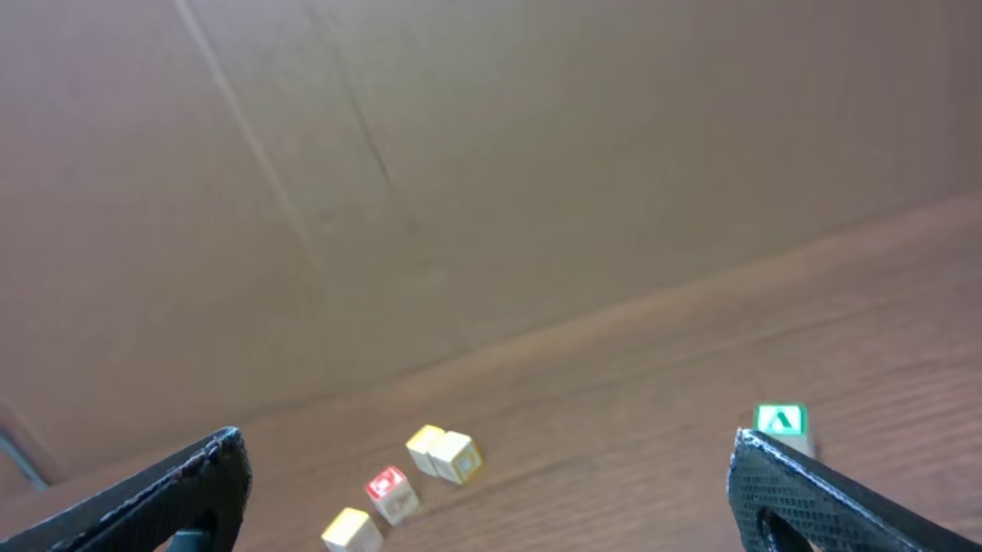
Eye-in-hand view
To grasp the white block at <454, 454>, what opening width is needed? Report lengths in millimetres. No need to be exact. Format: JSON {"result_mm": 40}
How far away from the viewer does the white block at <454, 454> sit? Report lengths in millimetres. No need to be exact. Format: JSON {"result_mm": 429}
